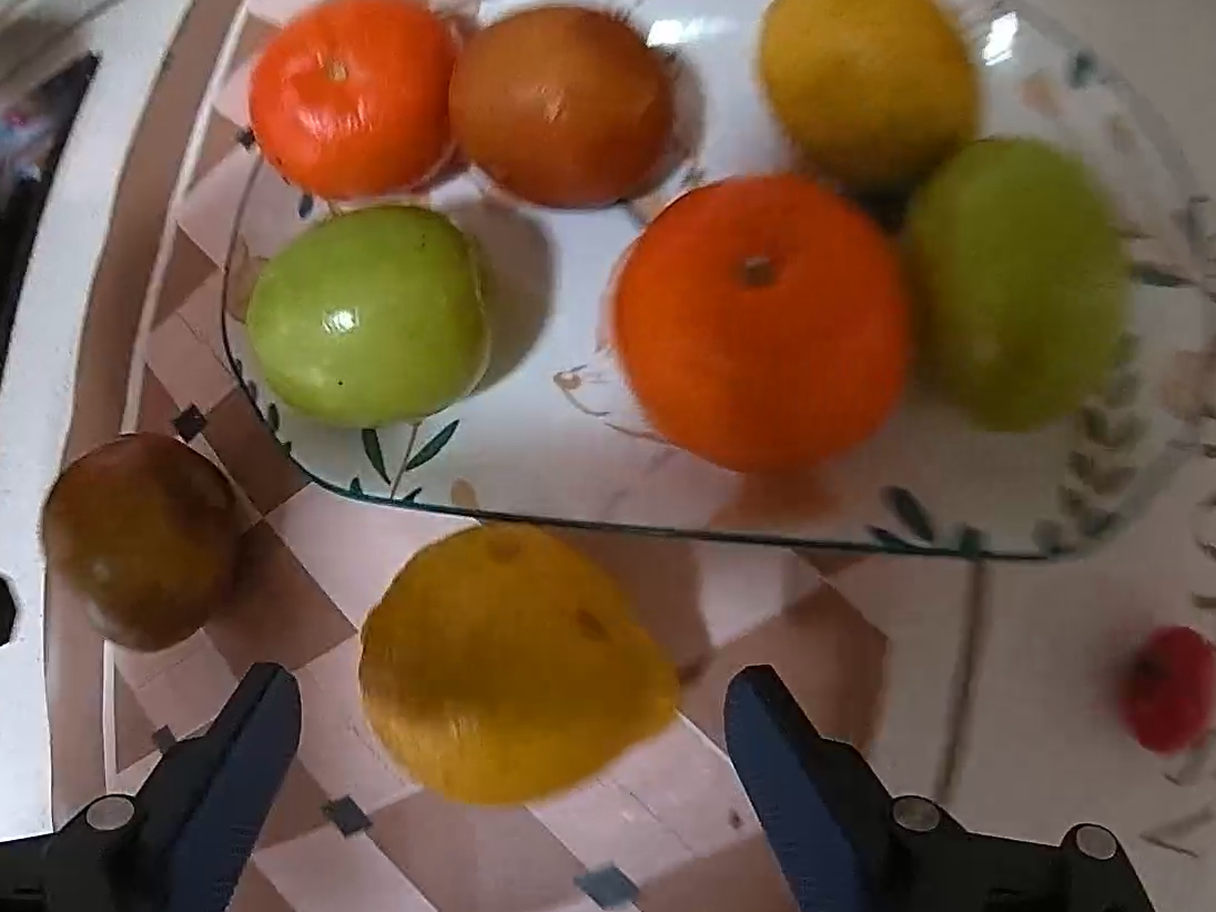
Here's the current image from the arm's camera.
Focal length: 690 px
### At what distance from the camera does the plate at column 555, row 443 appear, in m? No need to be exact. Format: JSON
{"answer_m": 0.17}

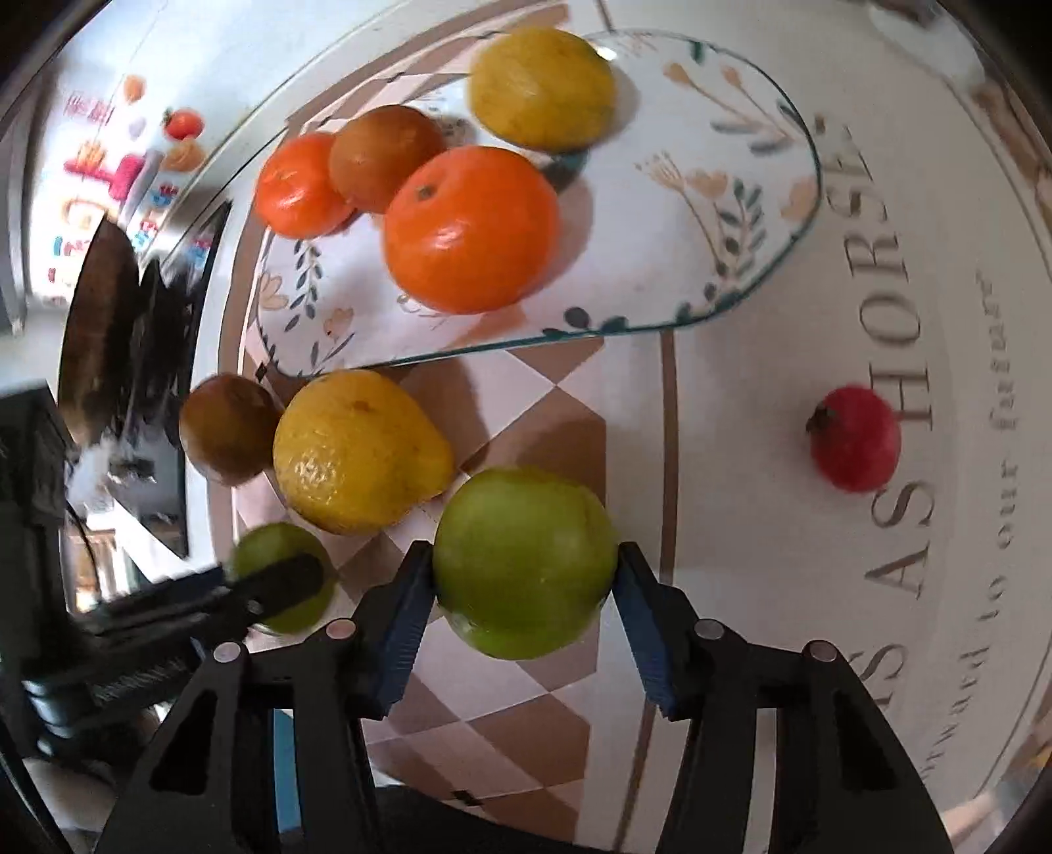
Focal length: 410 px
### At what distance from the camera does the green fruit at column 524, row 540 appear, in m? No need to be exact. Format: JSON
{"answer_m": 0.10}

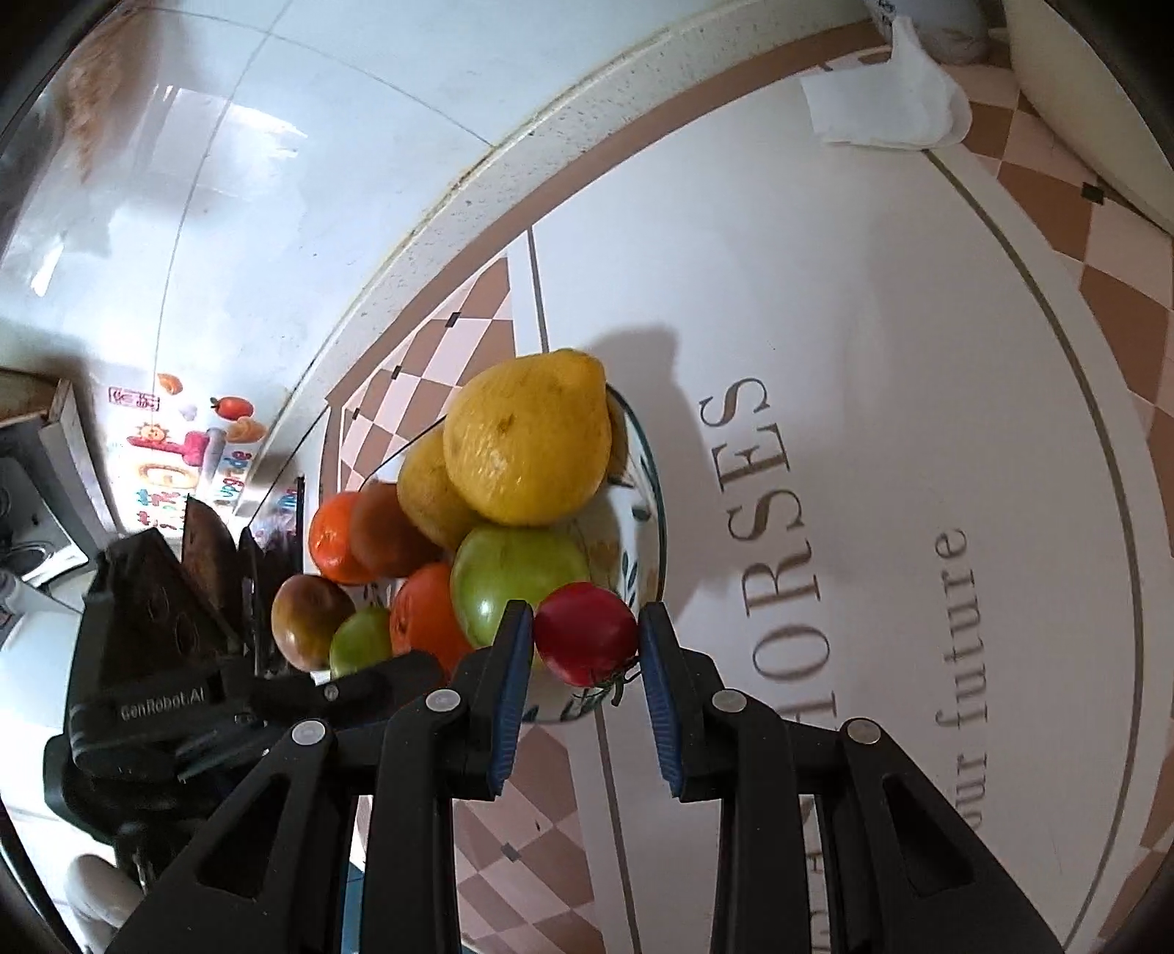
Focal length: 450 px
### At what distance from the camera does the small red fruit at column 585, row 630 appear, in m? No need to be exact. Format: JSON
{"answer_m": 0.11}

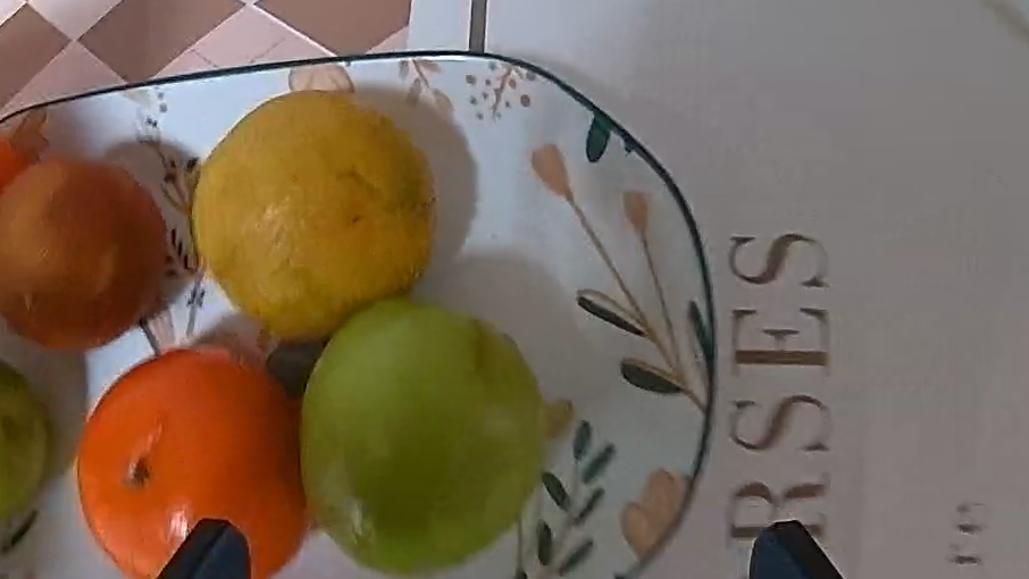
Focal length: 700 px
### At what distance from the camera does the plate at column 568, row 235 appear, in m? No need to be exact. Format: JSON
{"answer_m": 0.18}

